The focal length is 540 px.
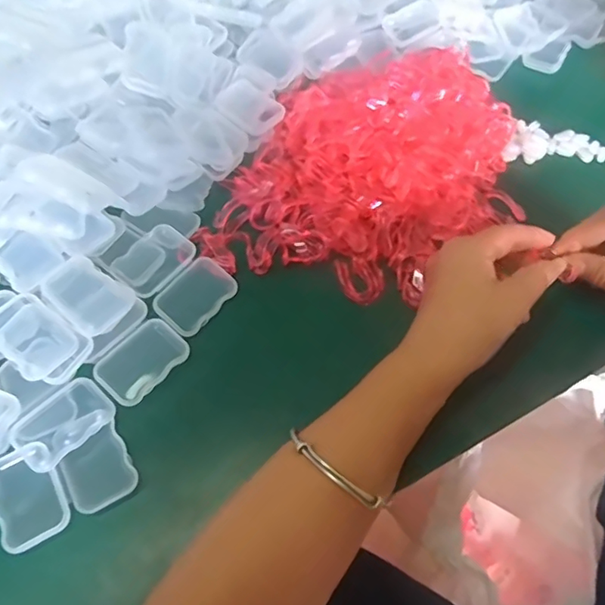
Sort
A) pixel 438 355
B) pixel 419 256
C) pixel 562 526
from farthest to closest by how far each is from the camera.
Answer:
pixel 562 526
pixel 419 256
pixel 438 355

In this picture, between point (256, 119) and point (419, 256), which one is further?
point (256, 119)

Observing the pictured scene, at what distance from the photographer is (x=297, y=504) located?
303 mm

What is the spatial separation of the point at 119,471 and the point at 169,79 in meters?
0.308

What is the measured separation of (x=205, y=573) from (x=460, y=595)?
1.097 ft

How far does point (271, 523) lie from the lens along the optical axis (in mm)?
284

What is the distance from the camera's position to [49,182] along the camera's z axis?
343mm

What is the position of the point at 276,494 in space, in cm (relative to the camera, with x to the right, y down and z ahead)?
(-1.5, 10.7, 30.0)

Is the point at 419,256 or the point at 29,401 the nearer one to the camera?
the point at 29,401

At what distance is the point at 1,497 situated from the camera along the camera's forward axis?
0.991 feet

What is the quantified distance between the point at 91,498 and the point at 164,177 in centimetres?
22.2

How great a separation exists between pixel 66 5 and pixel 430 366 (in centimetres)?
40.7

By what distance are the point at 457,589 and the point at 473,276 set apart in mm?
328

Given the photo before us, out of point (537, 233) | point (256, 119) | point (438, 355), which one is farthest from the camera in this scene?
point (256, 119)

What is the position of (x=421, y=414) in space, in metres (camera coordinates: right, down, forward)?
(0.067, 0.063, 0.301)

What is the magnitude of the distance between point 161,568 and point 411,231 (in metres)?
0.278

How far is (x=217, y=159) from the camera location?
415mm

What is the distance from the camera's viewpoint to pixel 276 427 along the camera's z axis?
368mm

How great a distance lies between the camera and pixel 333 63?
0.485m

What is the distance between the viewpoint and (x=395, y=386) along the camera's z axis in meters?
0.301

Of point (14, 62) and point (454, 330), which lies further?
point (14, 62)

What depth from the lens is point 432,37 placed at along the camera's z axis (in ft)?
1.730

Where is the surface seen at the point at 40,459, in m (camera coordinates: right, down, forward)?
(-0.150, 0.090, 0.307)
